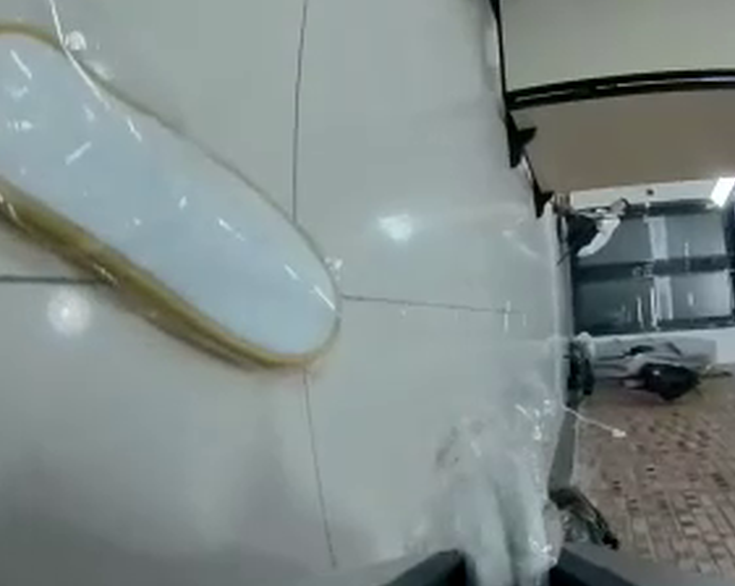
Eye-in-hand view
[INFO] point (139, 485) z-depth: 18.8 cm
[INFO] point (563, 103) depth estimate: 109.5 cm
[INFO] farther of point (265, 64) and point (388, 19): point (388, 19)
